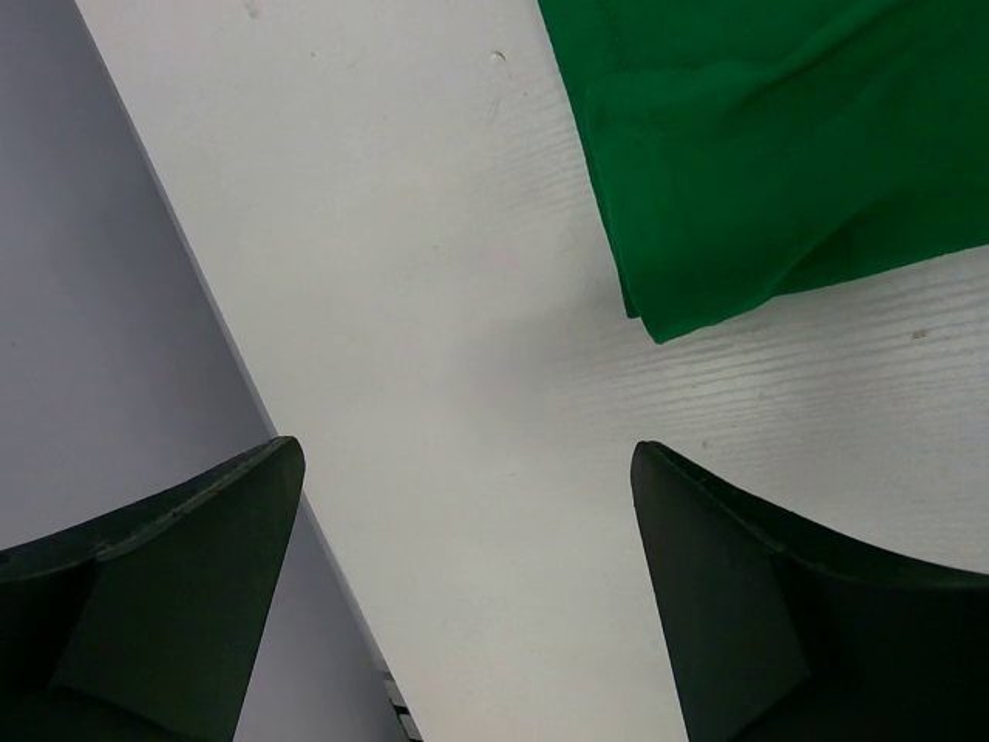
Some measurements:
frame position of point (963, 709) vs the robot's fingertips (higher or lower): lower
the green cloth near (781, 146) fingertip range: 12 cm
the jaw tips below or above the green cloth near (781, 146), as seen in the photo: below
